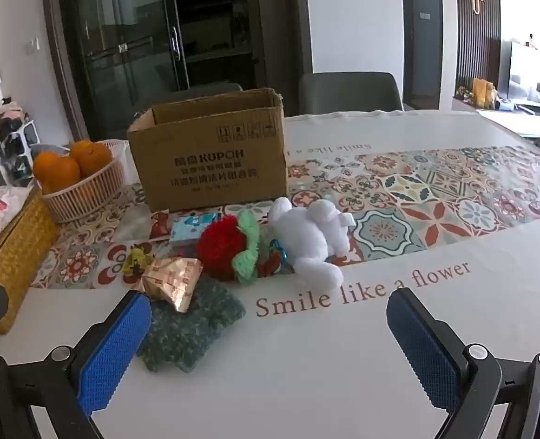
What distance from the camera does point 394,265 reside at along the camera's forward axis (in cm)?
32.4

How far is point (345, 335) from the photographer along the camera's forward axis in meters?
0.261

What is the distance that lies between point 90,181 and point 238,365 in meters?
0.416

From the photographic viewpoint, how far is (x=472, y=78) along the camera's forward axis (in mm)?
2129

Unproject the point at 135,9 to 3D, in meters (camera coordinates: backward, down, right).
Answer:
(-1.192, -1.207, -0.782)

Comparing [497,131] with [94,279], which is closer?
[94,279]

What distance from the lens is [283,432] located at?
192 mm

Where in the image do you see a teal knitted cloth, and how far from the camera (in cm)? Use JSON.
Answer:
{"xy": [191, 328], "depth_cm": 24.7}

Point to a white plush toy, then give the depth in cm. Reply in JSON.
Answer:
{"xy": [312, 235], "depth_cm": 31.3}

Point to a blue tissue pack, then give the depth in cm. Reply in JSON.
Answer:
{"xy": [191, 227], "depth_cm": 37.6}

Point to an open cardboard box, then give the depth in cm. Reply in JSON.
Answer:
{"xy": [213, 156], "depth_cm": 39.7}

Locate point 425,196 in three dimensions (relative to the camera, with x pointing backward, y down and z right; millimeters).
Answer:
(-430, -37, 261)

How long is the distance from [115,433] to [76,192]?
413 millimetres

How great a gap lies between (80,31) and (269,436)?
6.678 ft

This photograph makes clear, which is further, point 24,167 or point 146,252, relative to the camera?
point 24,167

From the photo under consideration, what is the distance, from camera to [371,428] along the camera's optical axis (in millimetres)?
183

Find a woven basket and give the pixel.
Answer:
(5, 255)

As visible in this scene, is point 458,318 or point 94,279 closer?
point 458,318

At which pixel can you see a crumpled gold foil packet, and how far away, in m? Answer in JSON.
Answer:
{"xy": [173, 276], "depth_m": 0.282}

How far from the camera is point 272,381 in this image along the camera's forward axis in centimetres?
23.2

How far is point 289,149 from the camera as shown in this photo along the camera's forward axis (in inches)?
23.87

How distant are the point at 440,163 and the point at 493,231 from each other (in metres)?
0.219

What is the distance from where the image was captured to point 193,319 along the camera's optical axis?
10.15 inches
